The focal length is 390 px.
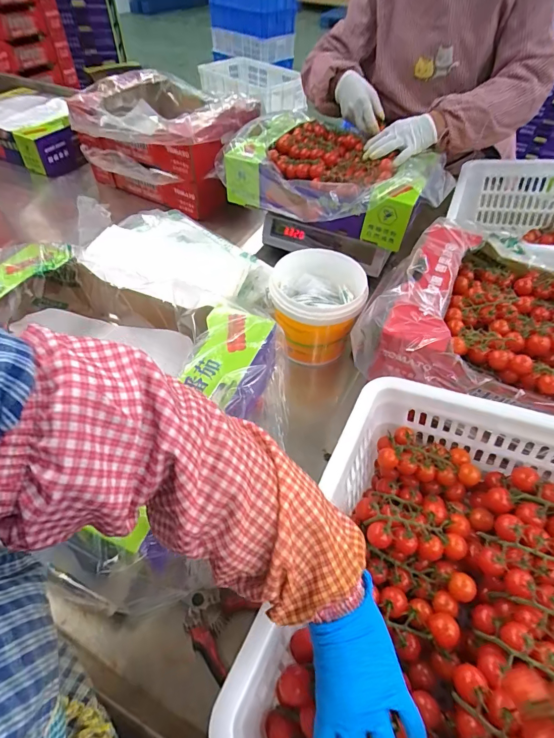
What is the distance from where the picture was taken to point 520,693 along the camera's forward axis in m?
0.277

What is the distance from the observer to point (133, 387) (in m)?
0.212

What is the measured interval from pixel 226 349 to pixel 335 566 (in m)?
0.265

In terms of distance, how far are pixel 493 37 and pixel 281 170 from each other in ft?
1.757

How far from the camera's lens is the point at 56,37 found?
1.716m

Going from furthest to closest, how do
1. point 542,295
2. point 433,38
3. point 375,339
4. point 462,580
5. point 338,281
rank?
point 433,38 → point 338,281 → point 542,295 → point 375,339 → point 462,580

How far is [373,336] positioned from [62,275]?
1.465 feet

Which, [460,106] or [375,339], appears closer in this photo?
[375,339]

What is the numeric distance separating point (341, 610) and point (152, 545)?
0.160m

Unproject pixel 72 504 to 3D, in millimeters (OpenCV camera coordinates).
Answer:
(-98, 66, 189)

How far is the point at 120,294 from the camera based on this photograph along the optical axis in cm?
55.8

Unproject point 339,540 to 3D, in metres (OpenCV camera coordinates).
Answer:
(0.045, 0.125, 0.285)

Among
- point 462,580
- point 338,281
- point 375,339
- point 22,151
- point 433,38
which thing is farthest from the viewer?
point 22,151

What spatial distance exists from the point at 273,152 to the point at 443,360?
607 mm

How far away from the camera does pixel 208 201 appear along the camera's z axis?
1.017m

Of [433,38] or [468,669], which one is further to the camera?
[433,38]

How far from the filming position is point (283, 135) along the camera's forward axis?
88.5cm

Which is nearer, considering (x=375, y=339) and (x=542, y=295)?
(x=375, y=339)

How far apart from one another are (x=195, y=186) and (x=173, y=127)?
5.50 inches

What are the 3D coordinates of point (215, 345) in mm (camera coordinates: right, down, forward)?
(-72, -27, 459)

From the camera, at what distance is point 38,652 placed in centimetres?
17.9

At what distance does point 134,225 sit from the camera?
90.1 cm

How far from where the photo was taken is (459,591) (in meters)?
0.408
